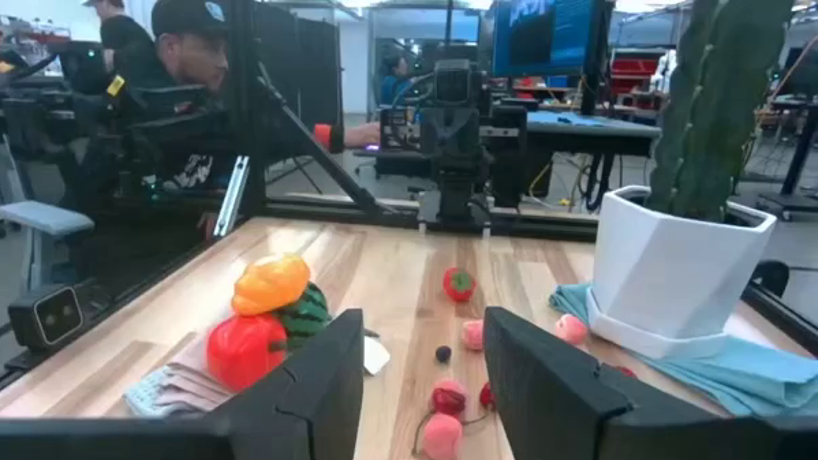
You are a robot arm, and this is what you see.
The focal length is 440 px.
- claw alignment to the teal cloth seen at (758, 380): right: 30cm / down: 18cm
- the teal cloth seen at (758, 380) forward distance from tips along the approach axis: 21cm
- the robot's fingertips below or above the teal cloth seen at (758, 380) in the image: above
